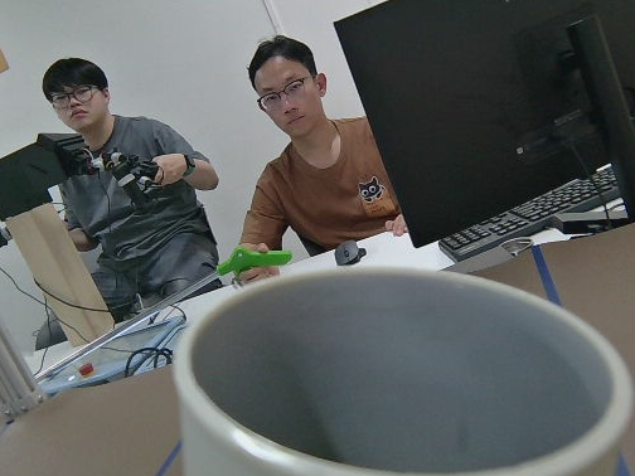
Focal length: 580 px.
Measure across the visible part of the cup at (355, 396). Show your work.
Real span ≈ 7.9 cm
Edges: (178, 396), (633, 396)
Span in the image = 633 - 178 = 455 px
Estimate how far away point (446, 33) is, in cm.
73.7
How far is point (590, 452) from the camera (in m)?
0.088
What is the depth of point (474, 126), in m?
0.769
